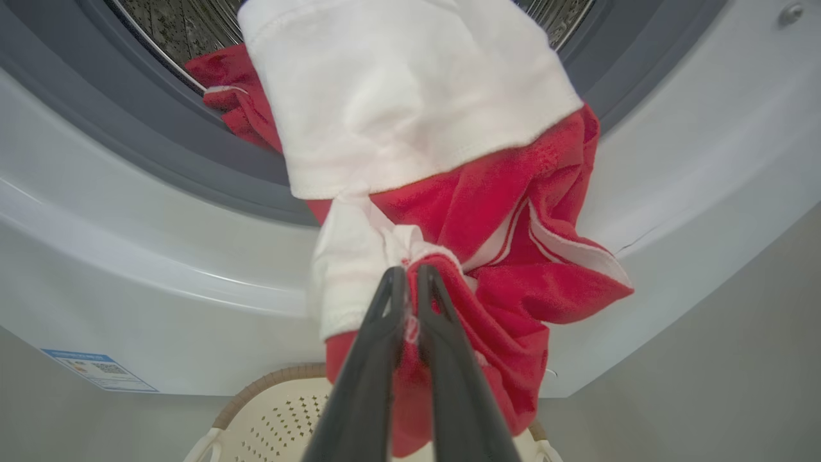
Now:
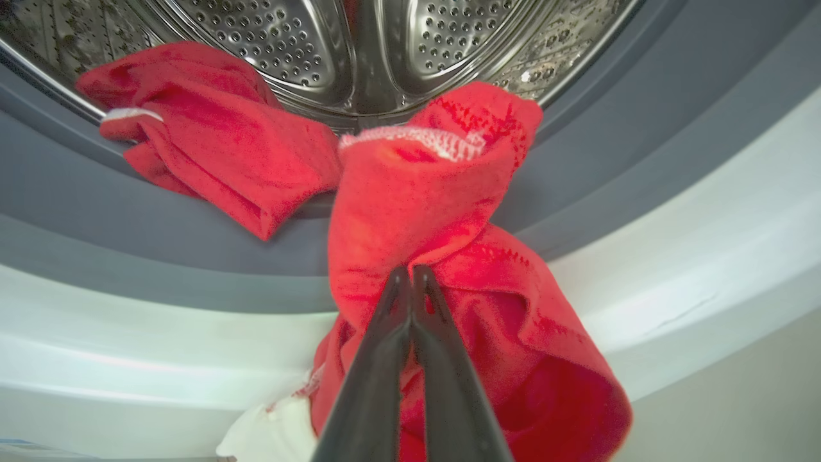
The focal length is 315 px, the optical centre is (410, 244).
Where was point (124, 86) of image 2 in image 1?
[216, 71]
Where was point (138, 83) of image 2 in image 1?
[227, 69]
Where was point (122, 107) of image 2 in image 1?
[215, 85]
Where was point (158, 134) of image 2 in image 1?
[246, 102]
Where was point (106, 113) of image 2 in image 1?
[207, 88]
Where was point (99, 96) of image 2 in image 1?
[201, 77]
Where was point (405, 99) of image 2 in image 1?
hidden
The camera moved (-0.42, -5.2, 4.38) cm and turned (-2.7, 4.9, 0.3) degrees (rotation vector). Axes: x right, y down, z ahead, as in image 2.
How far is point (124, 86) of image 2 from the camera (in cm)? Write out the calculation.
In image 1: (216, 71)
Lens distortion: too large to triangulate
Estimated depth ~ 16.4 cm
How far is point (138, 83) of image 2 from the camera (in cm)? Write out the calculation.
In image 1: (227, 69)
Lens distortion: too large to triangulate
Estimated depth ~ 16.5 cm
